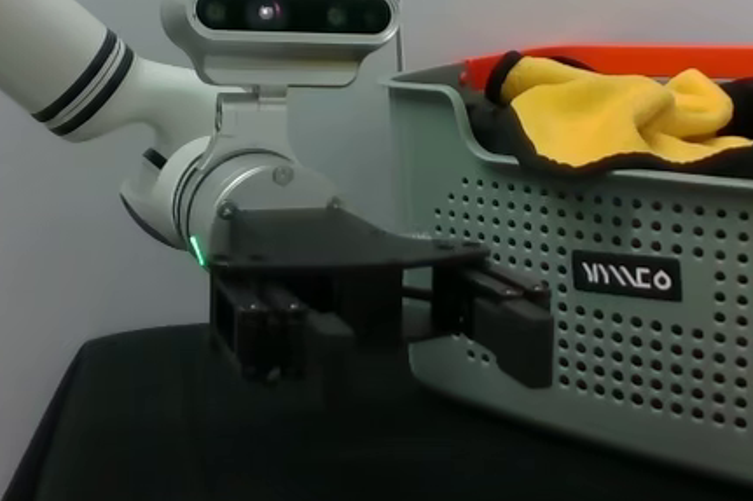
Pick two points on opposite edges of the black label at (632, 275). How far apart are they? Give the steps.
Actual size: about 5.4 cm
Endpoints: (573, 270), (680, 280)
Apparent size = sqrt((680 - 573)^2 + (280 - 270)^2) = 107 px
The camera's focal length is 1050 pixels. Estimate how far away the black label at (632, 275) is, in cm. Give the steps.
Depth = focal length * actual size / apparent size = 1050 * 5.4 / 107 = 53.0 cm
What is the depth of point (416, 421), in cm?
61.6
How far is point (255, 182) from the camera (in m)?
0.438
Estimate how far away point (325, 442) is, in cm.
59.8
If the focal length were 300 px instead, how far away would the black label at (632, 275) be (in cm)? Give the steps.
Depth = focal length * actual size / apparent size = 300 * 5.4 / 107 = 15.1 cm
